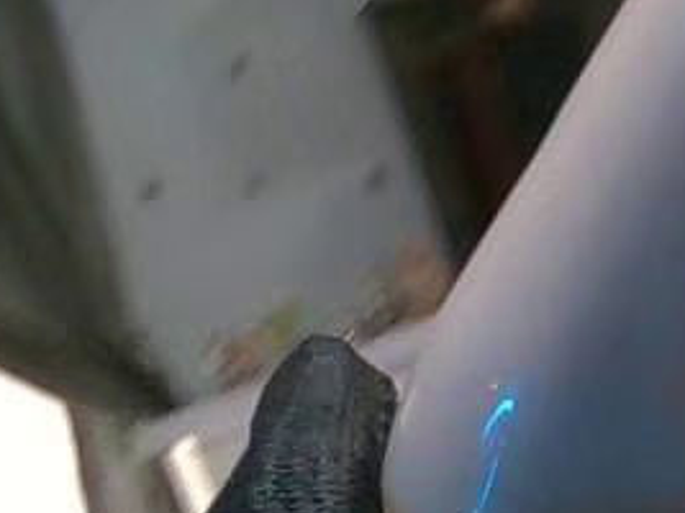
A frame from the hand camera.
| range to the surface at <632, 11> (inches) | 2.8 |
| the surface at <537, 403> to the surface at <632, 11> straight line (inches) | 1.1 |
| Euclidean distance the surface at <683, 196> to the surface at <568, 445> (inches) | 0.7 |
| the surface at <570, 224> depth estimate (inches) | 2.6 |
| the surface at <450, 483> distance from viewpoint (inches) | 2.7 |
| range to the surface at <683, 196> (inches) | 2.5 |
